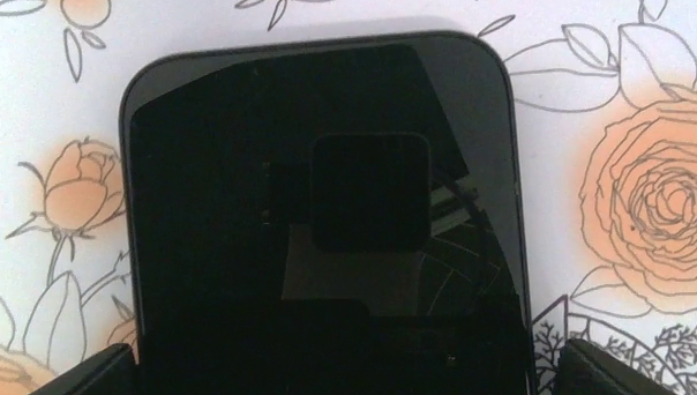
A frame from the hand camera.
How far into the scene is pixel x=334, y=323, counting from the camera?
~93 mm
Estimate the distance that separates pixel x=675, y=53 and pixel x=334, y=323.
~83 mm
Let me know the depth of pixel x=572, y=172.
~96 mm
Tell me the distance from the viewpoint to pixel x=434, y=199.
~93 mm
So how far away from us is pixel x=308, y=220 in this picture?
~92 mm
